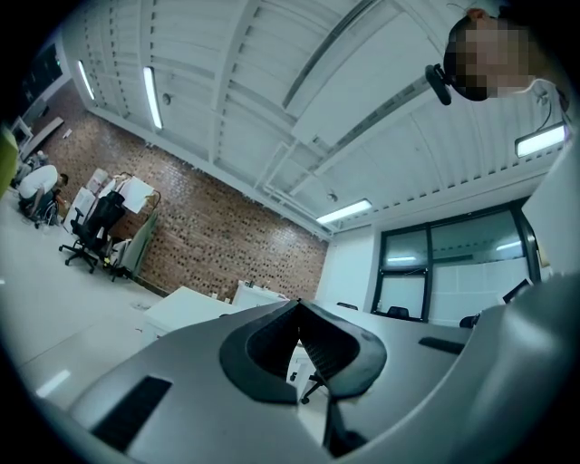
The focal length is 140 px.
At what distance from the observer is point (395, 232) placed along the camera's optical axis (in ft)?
8.266

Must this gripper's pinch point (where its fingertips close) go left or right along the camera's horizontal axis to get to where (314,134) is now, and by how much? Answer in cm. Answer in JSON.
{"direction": "right", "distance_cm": 20.1}

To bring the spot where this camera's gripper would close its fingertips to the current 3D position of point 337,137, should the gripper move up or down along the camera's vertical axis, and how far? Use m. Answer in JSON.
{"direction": "up", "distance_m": 1.105}

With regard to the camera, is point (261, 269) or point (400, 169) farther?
point (261, 269)

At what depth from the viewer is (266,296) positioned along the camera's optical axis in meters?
2.114

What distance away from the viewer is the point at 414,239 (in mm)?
2126

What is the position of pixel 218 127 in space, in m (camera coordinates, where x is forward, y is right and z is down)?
(1.770, -1.281, -1.736)

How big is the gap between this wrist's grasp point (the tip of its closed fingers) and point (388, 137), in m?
2.048

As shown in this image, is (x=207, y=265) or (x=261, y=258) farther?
(x=261, y=258)

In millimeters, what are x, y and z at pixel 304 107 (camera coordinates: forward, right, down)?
(1160, 81, -1324)

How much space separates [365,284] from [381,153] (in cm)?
212.2

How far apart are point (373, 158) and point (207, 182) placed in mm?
2948

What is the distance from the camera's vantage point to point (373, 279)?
229.3 cm

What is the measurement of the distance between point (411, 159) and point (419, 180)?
0.423m

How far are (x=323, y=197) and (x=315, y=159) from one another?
900mm

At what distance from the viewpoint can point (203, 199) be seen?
2.300m

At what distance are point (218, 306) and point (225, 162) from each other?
2.936 meters

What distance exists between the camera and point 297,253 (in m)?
3.142

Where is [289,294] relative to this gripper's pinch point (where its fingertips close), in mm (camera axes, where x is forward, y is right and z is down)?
(2727, -157, 1321)

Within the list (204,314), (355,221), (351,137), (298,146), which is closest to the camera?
(204,314)

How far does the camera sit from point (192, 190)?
2210 millimetres

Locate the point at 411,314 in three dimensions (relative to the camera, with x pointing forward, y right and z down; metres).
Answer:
(1.586, 1.820, 1.310)

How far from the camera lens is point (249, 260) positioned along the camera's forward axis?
2.564 m

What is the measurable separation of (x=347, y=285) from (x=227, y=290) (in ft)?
7.495

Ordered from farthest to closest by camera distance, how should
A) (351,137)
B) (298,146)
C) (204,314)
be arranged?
(298,146), (351,137), (204,314)

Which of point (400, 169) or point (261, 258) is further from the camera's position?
point (261, 258)

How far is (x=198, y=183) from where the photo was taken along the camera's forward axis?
2.282m
